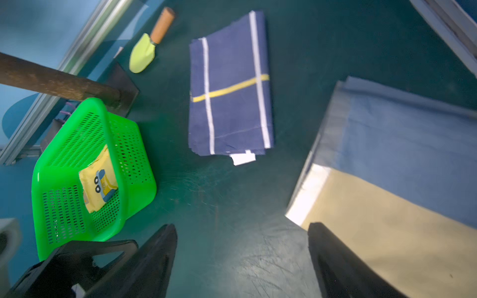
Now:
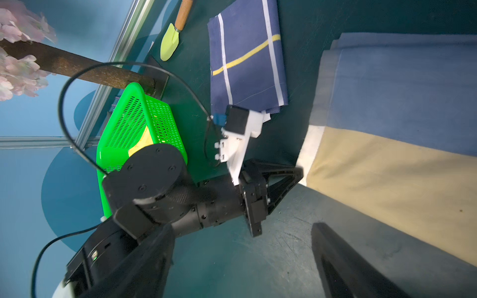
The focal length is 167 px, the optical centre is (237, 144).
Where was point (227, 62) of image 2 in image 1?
[210, 90]
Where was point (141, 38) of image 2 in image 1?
[107, 41]
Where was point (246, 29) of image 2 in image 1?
[233, 61]
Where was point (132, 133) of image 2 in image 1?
[86, 151]
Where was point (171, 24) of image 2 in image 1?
[145, 35]
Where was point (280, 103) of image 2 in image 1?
[266, 145]
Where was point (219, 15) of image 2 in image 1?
[204, 39]
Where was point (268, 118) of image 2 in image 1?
[253, 159]
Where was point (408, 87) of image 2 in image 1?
[389, 153]
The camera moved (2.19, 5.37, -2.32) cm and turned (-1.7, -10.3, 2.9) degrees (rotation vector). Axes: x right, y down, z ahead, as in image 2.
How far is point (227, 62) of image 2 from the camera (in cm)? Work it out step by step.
Same point in image 1: (210, 90)
Lens distortion: small, but non-square pixels can throw off triangulation
Estimated depth ≈ 34.4 cm
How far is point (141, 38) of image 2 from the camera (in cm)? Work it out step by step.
Same point in image 1: (107, 41)
Lens distortion: small, but non-square pixels can throw off triangulation
Estimated depth ≈ 52.3 cm
